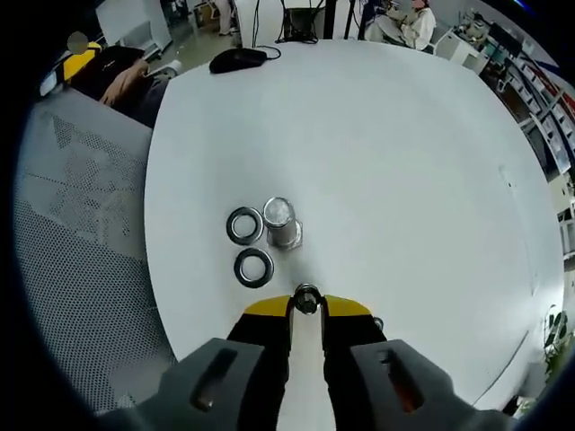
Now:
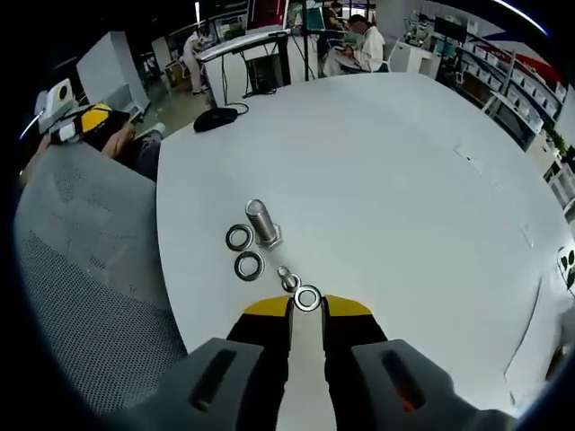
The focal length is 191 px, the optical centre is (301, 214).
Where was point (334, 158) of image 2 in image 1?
[382, 141]
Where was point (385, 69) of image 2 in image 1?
[430, 51]
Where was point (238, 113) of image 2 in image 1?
[267, 57]
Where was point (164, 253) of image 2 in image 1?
[151, 226]
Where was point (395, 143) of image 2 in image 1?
[448, 143]
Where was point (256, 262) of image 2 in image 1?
[264, 266]
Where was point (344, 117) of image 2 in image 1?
[396, 92]
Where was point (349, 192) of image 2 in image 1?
[394, 193]
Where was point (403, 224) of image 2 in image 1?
[441, 249]
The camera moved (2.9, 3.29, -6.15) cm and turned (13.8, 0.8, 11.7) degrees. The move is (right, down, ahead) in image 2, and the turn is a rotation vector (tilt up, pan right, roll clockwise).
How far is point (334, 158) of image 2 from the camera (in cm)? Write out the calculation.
Same point in image 1: (382, 141)
Lens distortion: too large to triangulate
Depth by eye ≈ 28.5 cm
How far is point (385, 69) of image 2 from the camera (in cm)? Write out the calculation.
Same point in image 1: (430, 51)
Lens distortion: too large to triangulate
Depth by eye ≈ 157.0 cm
